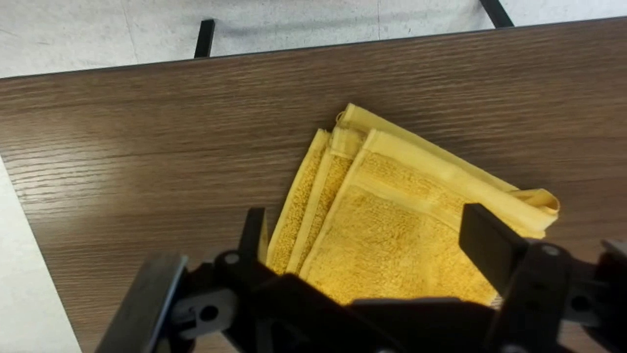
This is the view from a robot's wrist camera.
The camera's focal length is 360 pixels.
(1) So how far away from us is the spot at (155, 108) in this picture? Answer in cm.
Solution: 24.0 centimetres
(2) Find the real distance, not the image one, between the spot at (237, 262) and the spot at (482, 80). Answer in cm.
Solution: 19.1 centimetres
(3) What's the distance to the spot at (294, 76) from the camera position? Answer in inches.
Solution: 9.0 inches
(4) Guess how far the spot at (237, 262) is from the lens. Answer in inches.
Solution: 4.3 inches
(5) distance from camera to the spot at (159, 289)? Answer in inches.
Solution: 3.7 inches
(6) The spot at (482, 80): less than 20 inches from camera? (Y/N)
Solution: Y
